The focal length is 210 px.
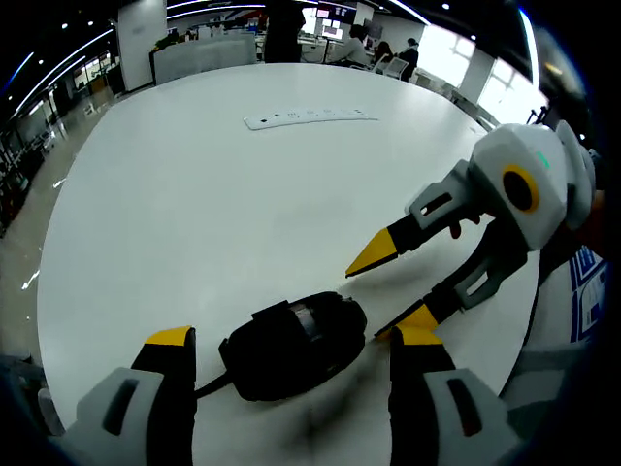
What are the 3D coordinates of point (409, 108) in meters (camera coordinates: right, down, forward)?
(0.365, -0.469, 0.542)

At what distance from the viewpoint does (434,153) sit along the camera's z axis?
371mm

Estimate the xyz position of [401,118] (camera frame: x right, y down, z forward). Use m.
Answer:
(0.262, -0.337, 0.447)

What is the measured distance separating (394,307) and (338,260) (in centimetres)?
7.4

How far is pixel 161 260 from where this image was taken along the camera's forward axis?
0.563ft

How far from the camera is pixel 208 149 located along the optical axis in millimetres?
263

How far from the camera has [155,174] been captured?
0.228 metres

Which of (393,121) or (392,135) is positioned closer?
(392,135)

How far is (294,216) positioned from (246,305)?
10.6 cm

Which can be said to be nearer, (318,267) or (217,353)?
(217,353)

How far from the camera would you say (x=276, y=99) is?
38.6 cm

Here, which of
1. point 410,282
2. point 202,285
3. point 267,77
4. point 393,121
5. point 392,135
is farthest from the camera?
point 267,77

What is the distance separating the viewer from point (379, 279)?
0.197 metres

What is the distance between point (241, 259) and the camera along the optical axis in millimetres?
187

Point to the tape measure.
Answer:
(291, 345)

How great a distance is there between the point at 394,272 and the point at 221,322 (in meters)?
0.176

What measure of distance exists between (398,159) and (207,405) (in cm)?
42.5

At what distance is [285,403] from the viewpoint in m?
0.129
